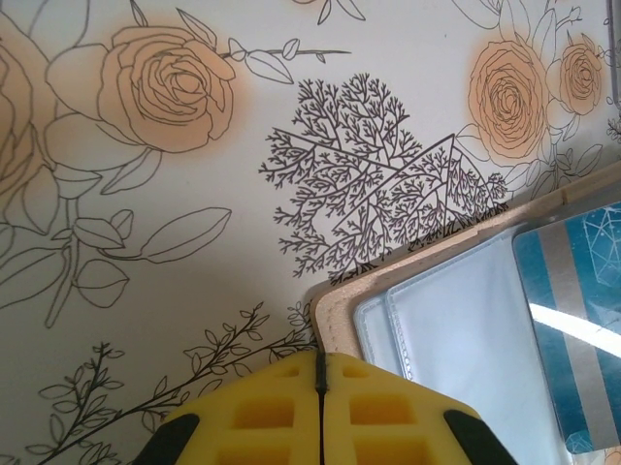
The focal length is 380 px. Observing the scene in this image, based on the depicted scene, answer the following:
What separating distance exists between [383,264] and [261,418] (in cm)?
5.1

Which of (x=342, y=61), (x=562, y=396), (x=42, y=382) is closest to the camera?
(x=42, y=382)

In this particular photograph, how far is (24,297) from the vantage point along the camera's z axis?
0.069 m

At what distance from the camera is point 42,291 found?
7.0 cm

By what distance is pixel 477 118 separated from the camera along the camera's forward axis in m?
0.118

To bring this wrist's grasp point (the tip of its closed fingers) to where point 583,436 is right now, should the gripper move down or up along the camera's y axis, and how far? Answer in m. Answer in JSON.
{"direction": "down", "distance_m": 0.036}

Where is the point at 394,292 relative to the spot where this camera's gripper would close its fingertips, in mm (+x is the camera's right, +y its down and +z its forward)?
(20, -19, 7)

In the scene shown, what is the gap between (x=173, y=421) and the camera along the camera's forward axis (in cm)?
6.0

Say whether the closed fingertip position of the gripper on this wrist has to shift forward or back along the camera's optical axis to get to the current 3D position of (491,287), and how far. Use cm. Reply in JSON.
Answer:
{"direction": "forward", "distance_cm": 2.2}

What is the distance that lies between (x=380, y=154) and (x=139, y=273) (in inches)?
2.62

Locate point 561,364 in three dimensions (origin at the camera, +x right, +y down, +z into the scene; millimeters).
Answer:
(83, 44, 126)

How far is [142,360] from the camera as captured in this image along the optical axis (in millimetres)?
78

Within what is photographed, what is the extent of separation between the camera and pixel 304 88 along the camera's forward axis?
9.1cm

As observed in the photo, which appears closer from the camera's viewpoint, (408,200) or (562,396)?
(408,200)

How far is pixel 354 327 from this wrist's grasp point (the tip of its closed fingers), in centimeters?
1.4

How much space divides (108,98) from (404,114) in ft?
0.239

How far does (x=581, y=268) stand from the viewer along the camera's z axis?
12.0 centimetres

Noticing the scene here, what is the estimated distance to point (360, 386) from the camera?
7.2 centimetres

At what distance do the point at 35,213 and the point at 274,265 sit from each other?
48mm

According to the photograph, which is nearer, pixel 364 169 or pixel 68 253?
pixel 68 253

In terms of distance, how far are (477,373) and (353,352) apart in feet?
0.146

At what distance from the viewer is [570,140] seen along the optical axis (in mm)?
139

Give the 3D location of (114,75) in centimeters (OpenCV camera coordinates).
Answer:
(-3.9, -3.1, 7.4)

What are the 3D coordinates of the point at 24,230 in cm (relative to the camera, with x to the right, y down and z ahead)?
(-5.3, -0.1, 6.8)

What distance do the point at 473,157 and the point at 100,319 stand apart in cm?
11.0

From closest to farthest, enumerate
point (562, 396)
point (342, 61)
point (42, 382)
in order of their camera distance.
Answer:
point (42, 382)
point (342, 61)
point (562, 396)

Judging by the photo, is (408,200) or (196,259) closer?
(196,259)
